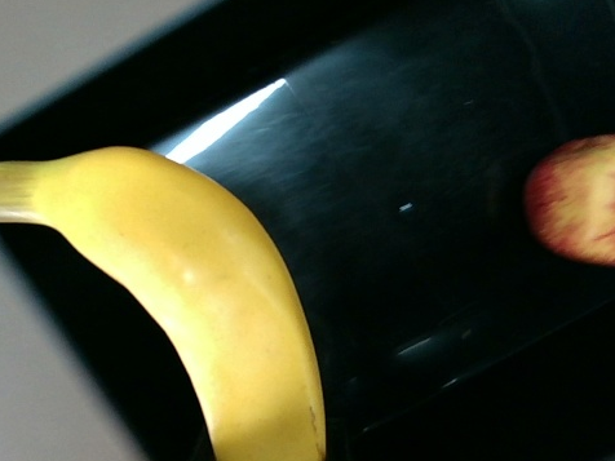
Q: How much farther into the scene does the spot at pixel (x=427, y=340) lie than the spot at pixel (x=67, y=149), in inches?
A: roughly 2.8 inches
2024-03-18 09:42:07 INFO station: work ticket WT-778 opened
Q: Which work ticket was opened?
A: The work ticket opened was WT-778.
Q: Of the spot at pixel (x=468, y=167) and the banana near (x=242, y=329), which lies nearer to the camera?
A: the banana near (x=242, y=329)
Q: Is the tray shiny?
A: Yes, the tray's surface shows bright reflections.
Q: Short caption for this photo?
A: Two fruits on a glossy black tray
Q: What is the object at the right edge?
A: A red and yellow apple-like fruit
